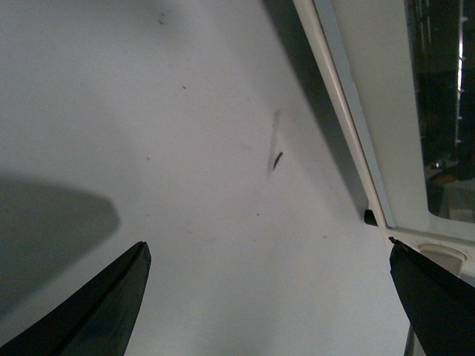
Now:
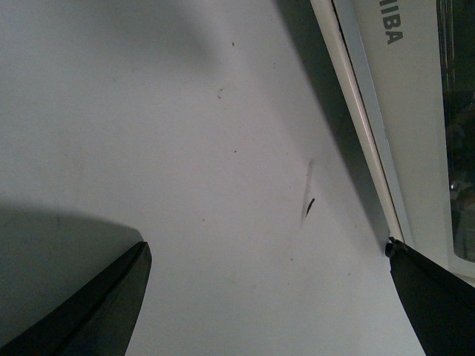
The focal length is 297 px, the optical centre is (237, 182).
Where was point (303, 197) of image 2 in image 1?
[269, 149]
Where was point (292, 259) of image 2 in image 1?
[258, 214]
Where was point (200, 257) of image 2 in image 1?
[146, 200]
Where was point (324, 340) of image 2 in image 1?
[299, 301]
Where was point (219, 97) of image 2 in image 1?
[161, 23]
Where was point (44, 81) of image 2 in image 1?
out of view
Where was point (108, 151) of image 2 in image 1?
[18, 64]
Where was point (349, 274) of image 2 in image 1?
[324, 237]
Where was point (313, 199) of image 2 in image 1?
[281, 153]
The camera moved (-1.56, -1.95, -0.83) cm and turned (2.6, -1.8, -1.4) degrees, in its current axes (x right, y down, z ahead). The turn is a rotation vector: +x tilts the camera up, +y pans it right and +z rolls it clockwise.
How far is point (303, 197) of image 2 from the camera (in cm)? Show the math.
In image 1: (269, 149)
Lens distortion: small
Without the rotation = (269, 149) rotated by (-2.6, 1.8, 1.4) degrees = (279, 163)
Shift in y = 163 − 197 = -34 px
Pixels from centre = 163 − 182 = -19 px
Depth = (focal length × move down − pixels from centre × move ahead) / shift = (297 × (-1.95) − (-19) × (-0.83)) / (-34) = (-579.15 − 15.77) / (-34) = -594.92 / (-34) = 17.5 cm
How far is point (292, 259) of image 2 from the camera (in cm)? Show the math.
In image 1: (258, 214)
Lens distortion: small
Without the rotation = (258, 214) rotated by (-2.6, 1.8, 1.4) degrees = (267, 228)
Shift in y = 228 − 259 = -31 px
Pixels from centre = 228 − 182 = 46 px
Depth = (focal length × move down − pixels from centre × move ahead) / shift = (297 × (-1.95) − 46 × (-0.83)) / (-31) = (-579.15 − (-38.18)) / (-31) = -540.97 / (-31) = 17.5 cm
